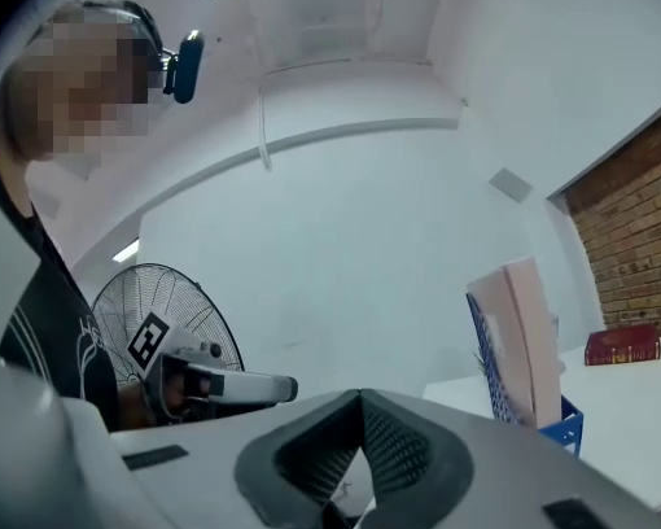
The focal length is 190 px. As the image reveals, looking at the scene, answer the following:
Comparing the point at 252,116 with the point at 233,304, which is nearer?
the point at 233,304

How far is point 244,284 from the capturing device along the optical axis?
92.9cm

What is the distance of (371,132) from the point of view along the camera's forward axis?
1071 mm

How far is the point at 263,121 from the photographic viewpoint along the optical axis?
1.169 metres

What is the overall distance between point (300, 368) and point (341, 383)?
0.623 feet

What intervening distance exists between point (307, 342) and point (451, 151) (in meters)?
1.328

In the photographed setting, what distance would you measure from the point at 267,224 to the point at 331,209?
330 millimetres

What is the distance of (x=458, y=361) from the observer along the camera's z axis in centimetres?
66.7

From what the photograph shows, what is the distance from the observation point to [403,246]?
85.0cm

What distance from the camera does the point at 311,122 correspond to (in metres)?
1.095

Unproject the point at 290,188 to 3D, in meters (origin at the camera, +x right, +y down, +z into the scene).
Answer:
(-0.217, -0.405, 1.033)

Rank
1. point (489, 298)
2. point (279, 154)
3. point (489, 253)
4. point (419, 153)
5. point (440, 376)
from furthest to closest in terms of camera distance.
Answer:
point (279, 154)
point (419, 153)
point (489, 253)
point (440, 376)
point (489, 298)

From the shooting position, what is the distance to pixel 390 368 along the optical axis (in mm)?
714

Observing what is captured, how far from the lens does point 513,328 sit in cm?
15.5

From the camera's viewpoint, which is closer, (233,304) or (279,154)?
(233,304)

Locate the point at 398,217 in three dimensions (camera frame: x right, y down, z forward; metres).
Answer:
(0.321, -0.233, 0.893)

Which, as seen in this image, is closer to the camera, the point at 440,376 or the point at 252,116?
the point at 440,376

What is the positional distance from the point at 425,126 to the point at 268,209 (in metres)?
1.091

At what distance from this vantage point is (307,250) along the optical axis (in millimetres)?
918

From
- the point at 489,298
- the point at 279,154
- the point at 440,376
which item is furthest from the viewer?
the point at 279,154

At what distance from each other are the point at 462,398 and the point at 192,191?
5.733 ft

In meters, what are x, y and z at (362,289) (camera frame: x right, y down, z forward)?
(0.136, 0.109, 0.828)

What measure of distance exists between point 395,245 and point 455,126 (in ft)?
3.249
